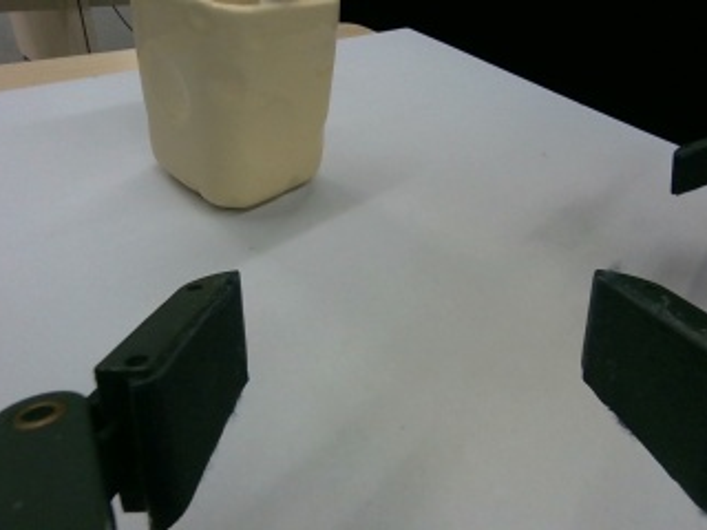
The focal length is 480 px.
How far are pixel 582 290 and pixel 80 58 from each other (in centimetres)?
47.2

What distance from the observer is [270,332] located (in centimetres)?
22.1

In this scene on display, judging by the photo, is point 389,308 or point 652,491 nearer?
point 652,491

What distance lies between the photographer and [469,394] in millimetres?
210

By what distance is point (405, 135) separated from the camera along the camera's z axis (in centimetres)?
38.9

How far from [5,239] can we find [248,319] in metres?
0.127

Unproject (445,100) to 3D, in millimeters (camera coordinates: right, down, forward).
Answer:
(89, -159, 459)

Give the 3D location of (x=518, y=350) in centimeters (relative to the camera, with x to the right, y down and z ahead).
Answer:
(8.2, 4.2, 23.3)

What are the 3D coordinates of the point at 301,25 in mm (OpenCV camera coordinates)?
(-24, -114, 228)

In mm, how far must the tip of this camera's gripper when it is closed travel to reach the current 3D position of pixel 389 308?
130

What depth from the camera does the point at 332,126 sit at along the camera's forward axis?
38.1 centimetres

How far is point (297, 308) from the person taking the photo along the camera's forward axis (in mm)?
234

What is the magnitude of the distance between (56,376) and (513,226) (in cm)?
26.3

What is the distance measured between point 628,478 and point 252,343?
0.550 ft

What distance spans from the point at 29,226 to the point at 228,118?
0.382 feet

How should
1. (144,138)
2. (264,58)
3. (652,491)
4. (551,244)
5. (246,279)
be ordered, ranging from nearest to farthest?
(652,491), (264,58), (246,279), (551,244), (144,138)

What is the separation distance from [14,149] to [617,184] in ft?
1.412

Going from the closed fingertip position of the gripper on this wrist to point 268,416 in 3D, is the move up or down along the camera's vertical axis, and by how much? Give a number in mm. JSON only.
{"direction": "down", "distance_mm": 52}

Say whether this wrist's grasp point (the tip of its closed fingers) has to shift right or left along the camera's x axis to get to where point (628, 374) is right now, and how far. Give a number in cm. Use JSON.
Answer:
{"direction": "right", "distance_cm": 3.2}

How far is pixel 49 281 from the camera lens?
0.737ft

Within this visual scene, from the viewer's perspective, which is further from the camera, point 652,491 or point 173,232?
point 173,232

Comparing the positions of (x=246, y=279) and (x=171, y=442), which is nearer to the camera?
(x=171, y=442)

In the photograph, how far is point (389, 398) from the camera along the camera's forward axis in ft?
0.666

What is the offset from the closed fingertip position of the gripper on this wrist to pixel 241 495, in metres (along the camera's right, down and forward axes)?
(-0.054, 0.072, 0.053)

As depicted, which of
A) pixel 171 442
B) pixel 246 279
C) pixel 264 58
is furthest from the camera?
pixel 246 279

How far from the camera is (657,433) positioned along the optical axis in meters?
0.075

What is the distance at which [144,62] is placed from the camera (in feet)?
0.813
